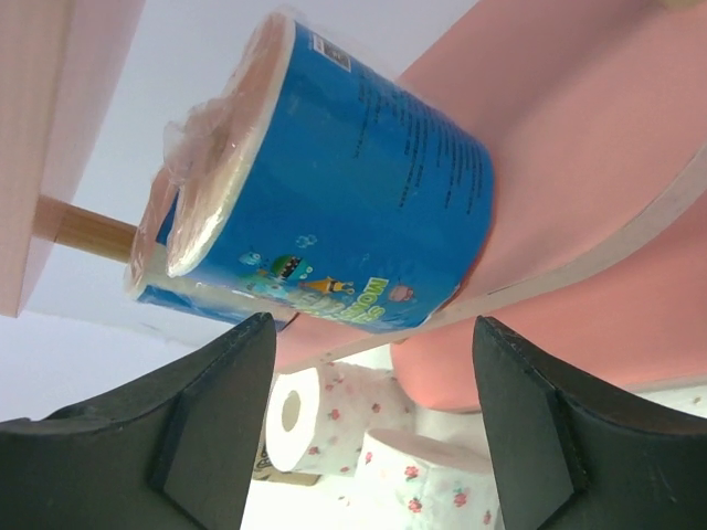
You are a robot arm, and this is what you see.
Estimate the depth separation of the spot at pixel (151, 368) relative to the spot at pixel (320, 197). Use mm.
=> Roughly 782 mm
Which one is less deep in the scene, the spot at pixel (322, 411) or the spot at pixel (462, 488)?
=> The spot at pixel (462, 488)
Is it the case that the spot at pixel (411, 430) lies farther from the camera than the spot at pixel (500, 383)? (Y/N)
=> Y
I'd like the distance from the camera to the spot at pixel (592, 338). Use mm.
=> Roughly 320 mm
how far the spot at pixel (151, 368) from the spot at pixel (322, 411)
Use mm.
=> Roughly 629 mm
